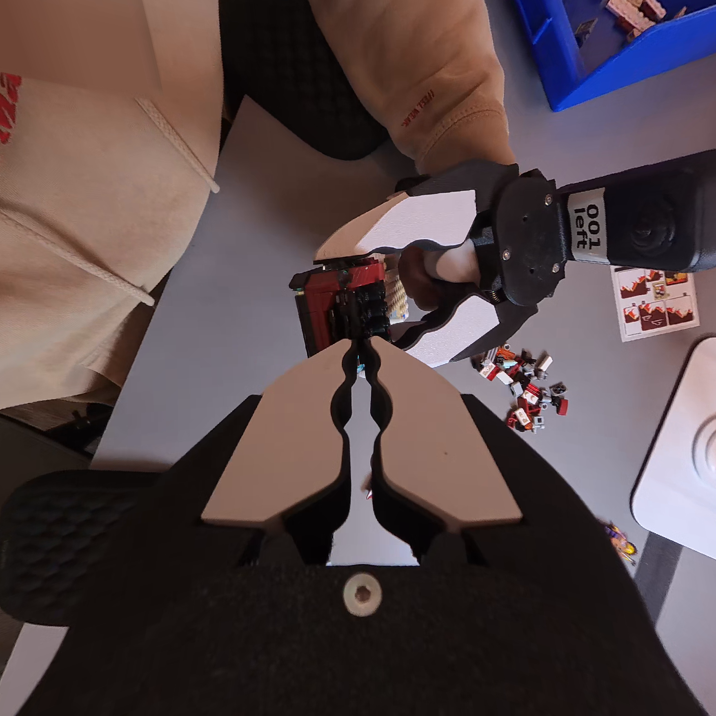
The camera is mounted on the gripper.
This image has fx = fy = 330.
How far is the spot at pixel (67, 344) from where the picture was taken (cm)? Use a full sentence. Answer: From the viewpoint of this photo, the spot at pixel (67, 344) is 27.5 cm away.
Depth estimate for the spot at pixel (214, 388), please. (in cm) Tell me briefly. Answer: The spot at pixel (214, 388) sits 30.5 cm from the camera.
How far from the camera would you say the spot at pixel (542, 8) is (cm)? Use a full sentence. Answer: Along the camera's viewing axis, the spot at pixel (542, 8) is 29.0 cm out.
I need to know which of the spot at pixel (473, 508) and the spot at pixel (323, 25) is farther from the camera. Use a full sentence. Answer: For the spot at pixel (473, 508) versus the spot at pixel (323, 25), the deeper object is the spot at pixel (323, 25).
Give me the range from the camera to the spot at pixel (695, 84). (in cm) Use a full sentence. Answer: The camera sees the spot at pixel (695, 84) at a depth of 35.7 cm.
